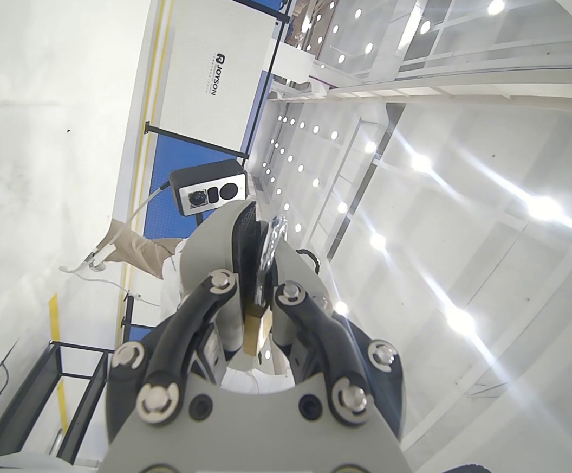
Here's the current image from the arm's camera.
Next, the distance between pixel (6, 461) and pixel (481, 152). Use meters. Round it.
My estimate is 8.25 m.
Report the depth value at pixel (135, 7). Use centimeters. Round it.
Pixel (135, 7) sits about 36 cm away.
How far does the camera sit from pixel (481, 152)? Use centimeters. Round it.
That's 634 cm.
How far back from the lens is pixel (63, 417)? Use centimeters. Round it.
I'd say 214 cm.
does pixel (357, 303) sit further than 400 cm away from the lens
Yes
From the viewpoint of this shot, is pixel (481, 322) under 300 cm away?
No
